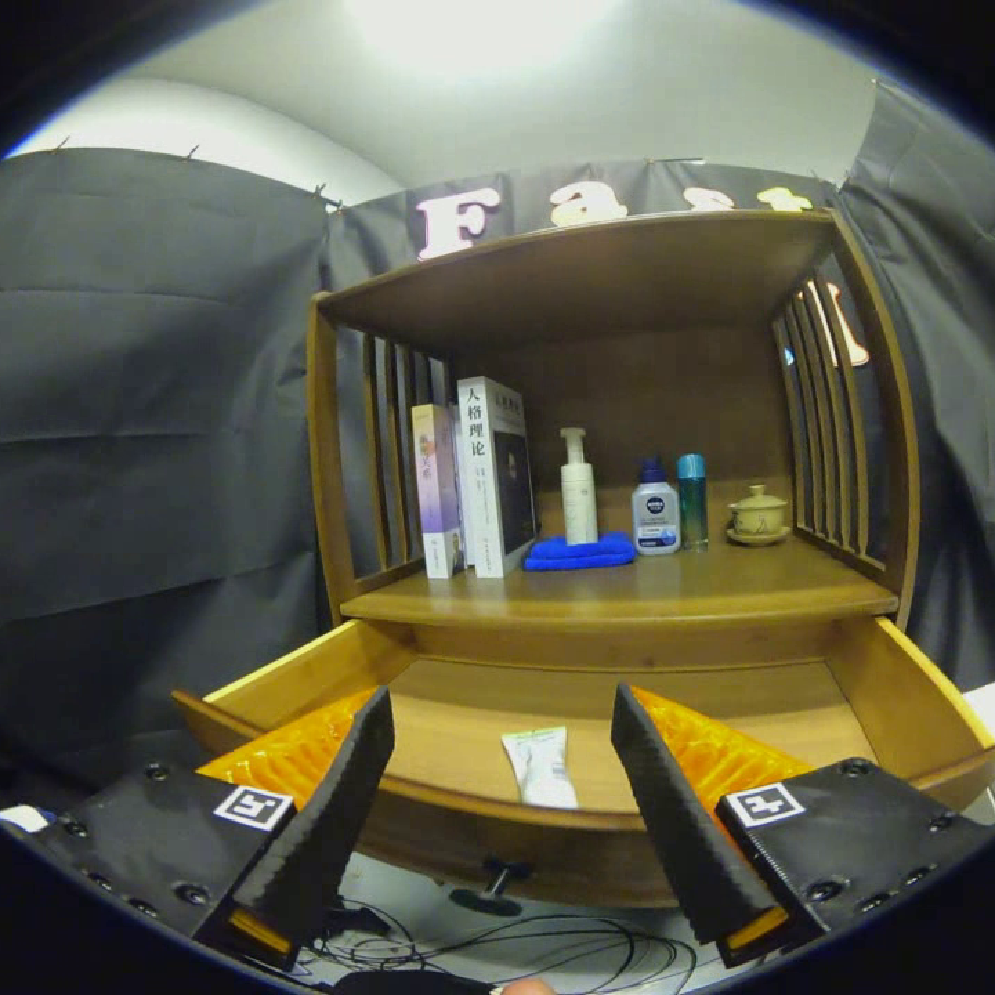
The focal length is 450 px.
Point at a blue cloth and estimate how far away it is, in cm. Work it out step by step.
Position in the image: (612, 550)
Endpoints: (529, 555), (633, 548)
Apparent size = √((633 - 529)² + (555 - 548)²) = 104 px
True size ≈ 12.5 cm
Depth = focal length × true size / apparent size = 450 × 12.5 / 104 = 54.1 cm
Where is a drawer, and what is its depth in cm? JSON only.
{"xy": [827, 688], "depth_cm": 32.0}
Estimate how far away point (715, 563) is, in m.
0.47
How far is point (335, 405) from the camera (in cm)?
45.1
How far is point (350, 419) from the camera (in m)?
1.01
